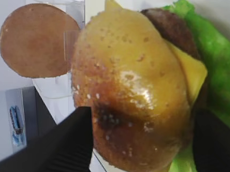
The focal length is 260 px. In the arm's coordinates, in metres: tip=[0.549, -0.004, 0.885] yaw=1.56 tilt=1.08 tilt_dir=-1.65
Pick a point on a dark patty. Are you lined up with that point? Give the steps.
Dark patty: pixel (172, 27)
Where the gripper would land if lowered straight down: (145, 121)
Gap right in the image ~ -0.017 m (as if seen from straight overhead; perspective puts the point's pixel right of the landing spot)
Gap up in the image ~ 0.040 m
Image right, in the arm's axes = (cos(yaw), sin(yaw)) = (cos(1.56), sin(1.56)) = (0.011, 1.000)
Image up, in the arm's axes = (-sin(yaw), cos(yaw)) = (-1.000, 0.011)
Move = gap right * image right + gap up * image up = -0.017 * (0.011, 1.000) + 0.040 * (-1.000, 0.011) = (-0.040, -0.017) m
Target = tip + move = (0.549, -0.004) + (-0.040, -0.017) = (0.509, -0.021) m
Length of the move = sqrt((-0.040)**2 + (-0.017)**2) = 0.043 m
Lined up (within 0.02 m)? 0.043 >= 0.02, so no
